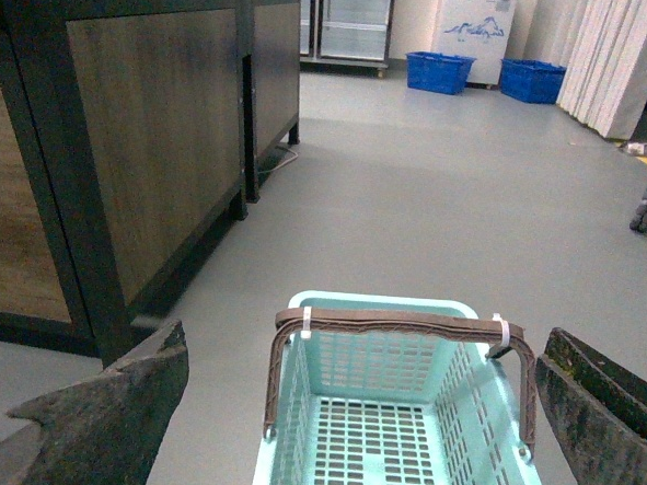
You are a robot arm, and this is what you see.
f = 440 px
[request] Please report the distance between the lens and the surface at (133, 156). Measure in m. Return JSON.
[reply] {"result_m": 0.718}
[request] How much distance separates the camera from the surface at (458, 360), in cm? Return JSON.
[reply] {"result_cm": 65.6}
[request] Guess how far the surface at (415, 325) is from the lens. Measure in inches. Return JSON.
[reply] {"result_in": 17.8}
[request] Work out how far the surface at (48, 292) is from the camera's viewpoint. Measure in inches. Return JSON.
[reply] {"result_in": 28.1}
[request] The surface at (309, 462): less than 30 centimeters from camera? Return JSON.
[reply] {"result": false}
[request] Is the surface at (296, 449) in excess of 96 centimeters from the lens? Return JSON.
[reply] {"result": false}
